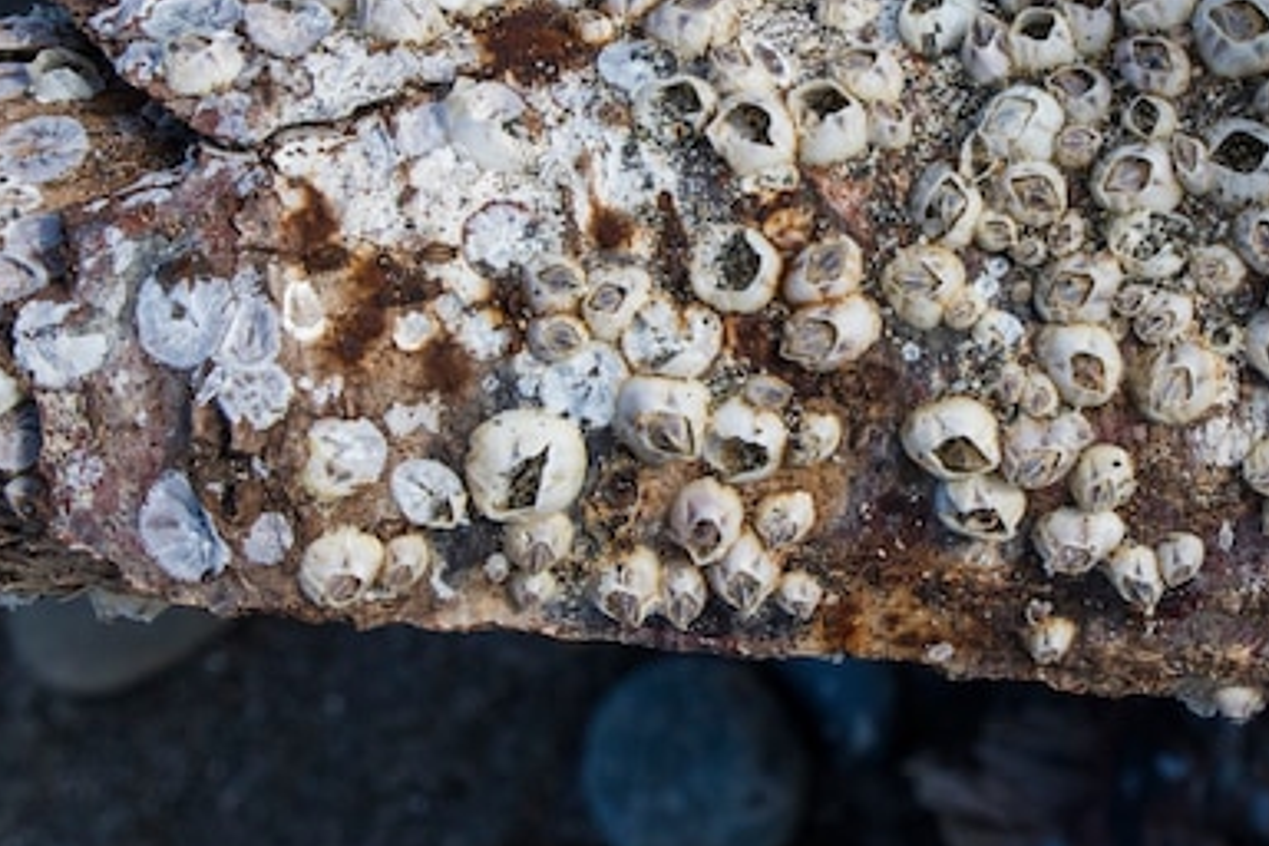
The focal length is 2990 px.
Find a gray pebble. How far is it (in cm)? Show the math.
Position in the image: (692, 771)
Edges: (606, 698), (788, 844)
Size in the image = √((788 - 606)² + (844 - 698)²) = 233 px
True size ≈ 3.4 cm
Depth = focal length · true size / size in the image = 2990 · 3.4 / 233 = 43.6 cm
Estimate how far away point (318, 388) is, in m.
0.285
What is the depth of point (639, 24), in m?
0.293
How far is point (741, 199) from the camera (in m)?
0.289
